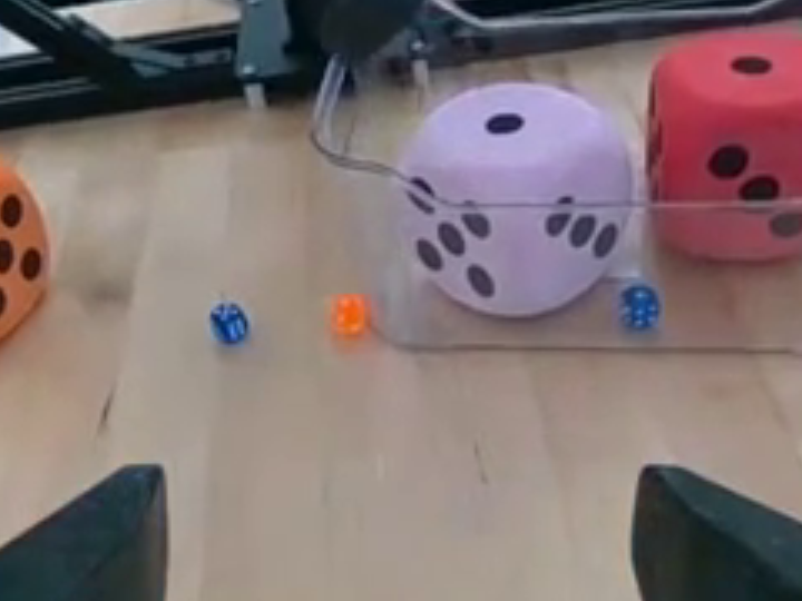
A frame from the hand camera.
Input: If the small blue die near (232,328) were turned to face toward the pink die near (512,145), which way would it face in the image, left or right?
Output: Right.
Input: Between the small blue die near (232,328) and the pink die near (512,145), which has the larger pixel column number, counting from the image's left edge: the small blue die near (232,328) or the pink die near (512,145)?
Output: The pink die.
Input: Reading the photo row by row from the top, which of the small blue die near (232,328) or the pink die near (512,145) would you reach first?
Output: The pink die.
